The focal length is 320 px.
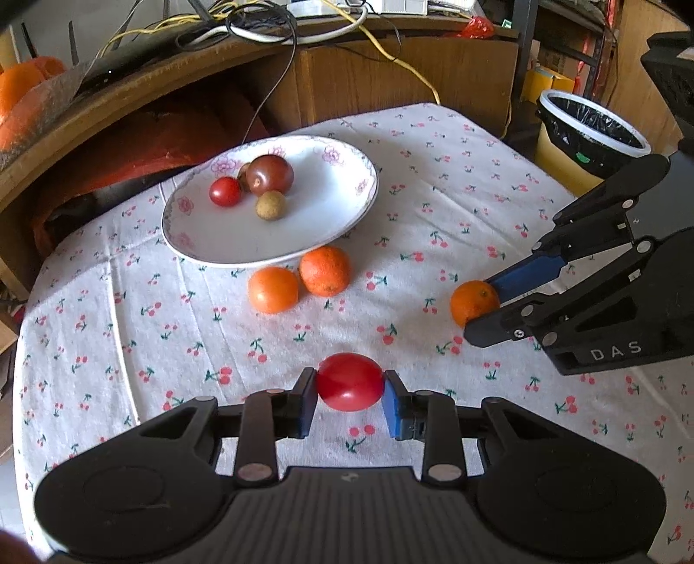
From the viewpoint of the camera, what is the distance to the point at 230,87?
1.436ft

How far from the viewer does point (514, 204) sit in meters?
0.27

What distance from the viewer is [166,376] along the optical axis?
7.29 inches

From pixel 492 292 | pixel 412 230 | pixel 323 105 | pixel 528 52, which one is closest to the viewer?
pixel 492 292

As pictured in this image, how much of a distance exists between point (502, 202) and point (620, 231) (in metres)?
0.16

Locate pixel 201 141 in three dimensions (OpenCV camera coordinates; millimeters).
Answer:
(-181, -195, 332)

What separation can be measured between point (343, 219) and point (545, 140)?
0.54 m

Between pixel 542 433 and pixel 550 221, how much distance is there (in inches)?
10.11

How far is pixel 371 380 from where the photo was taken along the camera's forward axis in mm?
146

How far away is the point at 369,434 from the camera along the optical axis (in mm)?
166

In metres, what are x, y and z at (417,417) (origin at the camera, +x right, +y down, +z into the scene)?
(0.024, 0.041, 0.106)

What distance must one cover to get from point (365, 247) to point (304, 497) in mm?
214

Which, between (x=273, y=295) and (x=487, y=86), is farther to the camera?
(x=487, y=86)

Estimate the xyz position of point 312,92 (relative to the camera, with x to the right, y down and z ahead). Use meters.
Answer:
(-0.043, -0.246, 0.323)

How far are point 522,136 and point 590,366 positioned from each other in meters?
0.81

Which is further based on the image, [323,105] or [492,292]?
[323,105]

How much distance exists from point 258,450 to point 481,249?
0.23 m

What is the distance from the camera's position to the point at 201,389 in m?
0.18

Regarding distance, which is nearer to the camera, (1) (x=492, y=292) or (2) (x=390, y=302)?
(1) (x=492, y=292)

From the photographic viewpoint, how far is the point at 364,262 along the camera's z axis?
0.24 m

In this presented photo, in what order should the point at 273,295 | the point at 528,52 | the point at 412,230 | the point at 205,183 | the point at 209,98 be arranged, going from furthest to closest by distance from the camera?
1. the point at 528,52
2. the point at 209,98
3. the point at 205,183
4. the point at 412,230
5. the point at 273,295

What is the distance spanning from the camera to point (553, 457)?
5.6 centimetres

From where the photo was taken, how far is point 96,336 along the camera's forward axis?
20.1cm
